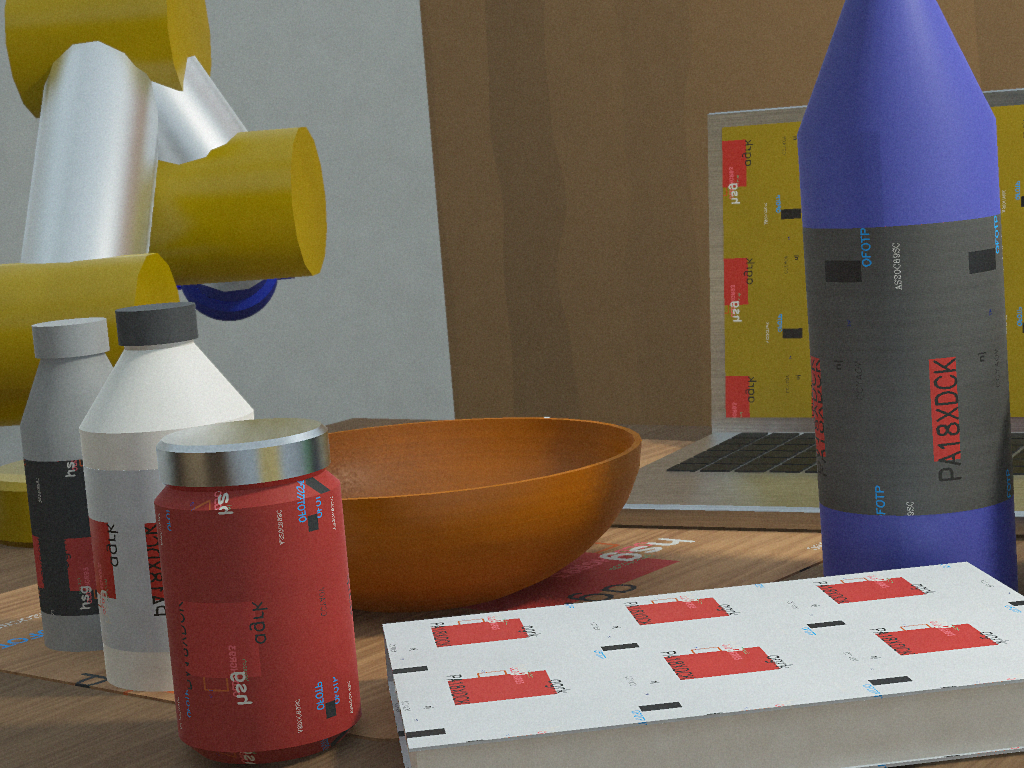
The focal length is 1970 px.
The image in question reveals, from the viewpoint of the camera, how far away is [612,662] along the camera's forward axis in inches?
25.21

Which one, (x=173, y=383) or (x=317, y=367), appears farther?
(x=317, y=367)

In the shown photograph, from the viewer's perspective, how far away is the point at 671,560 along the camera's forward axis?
87.8cm

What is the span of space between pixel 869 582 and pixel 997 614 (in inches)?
2.61

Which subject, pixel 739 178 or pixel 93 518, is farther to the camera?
pixel 739 178

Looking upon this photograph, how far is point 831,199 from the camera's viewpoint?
0.746 metres

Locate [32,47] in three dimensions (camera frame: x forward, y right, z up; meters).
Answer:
(1.119, -0.272, 0.191)

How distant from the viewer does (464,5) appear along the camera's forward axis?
147.0 centimetres

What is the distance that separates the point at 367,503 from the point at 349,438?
7.14 inches

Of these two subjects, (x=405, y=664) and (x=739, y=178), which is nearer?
(x=405, y=664)

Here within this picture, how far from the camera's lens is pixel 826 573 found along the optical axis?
785 millimetres

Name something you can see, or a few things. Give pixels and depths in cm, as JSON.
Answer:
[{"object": "bowl", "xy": [478, 523], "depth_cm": 76.7}]

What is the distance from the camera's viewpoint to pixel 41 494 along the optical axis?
2.612 ft

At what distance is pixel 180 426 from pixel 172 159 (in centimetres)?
43.7

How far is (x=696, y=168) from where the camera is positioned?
1380 millimetres

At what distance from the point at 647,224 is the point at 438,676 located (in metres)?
0.806

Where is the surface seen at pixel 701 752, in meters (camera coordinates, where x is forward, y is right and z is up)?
(0.580, 0.056, -0.108)

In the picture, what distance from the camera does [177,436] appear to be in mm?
647
